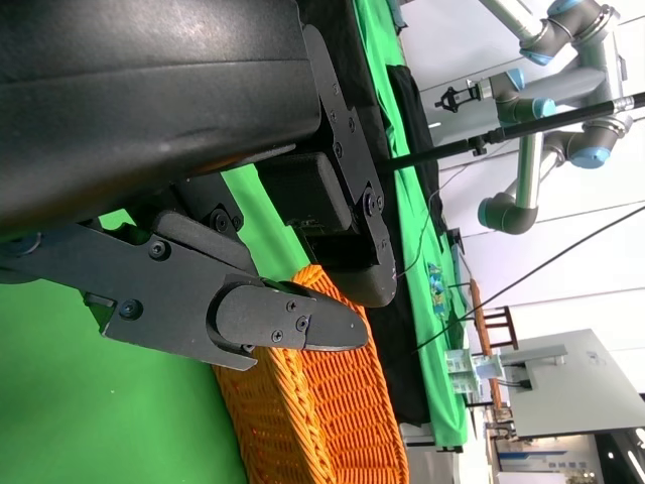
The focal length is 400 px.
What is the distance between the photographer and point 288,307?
10.9cm

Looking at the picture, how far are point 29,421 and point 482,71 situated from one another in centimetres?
189.3

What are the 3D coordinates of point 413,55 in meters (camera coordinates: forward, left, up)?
(1.737, -0.375, 0.823)

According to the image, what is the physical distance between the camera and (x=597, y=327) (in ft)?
6.096

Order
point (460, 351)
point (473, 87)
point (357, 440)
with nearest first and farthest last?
1. point (357, 440)
2. point (460, 351)
3. point (473, 87)

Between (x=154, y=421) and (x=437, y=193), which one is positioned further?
(x=437, y=193)

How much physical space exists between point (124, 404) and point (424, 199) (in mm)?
929

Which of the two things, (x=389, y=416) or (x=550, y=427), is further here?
(x=550, y=427)

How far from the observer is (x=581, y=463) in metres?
4.661

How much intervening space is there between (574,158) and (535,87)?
29.9 centimetres

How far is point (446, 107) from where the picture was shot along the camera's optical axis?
1.321 metres

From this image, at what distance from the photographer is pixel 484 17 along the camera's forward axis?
5.279 feet

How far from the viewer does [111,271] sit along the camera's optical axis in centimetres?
7.7

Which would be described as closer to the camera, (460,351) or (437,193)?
(460,351)

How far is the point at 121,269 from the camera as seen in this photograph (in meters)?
0.078

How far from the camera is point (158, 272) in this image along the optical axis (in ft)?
0.274

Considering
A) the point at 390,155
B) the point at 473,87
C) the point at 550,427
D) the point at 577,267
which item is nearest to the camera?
the point at 390,155

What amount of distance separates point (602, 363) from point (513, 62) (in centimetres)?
121.5

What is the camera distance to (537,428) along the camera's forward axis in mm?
1119

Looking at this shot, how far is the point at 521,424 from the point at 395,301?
661mm

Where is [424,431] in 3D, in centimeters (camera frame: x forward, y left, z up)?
(92.5, -22.6, -44.2)

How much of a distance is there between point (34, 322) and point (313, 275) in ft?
0.644

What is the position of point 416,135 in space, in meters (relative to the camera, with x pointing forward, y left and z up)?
(1.075, -0.239, 0.291)
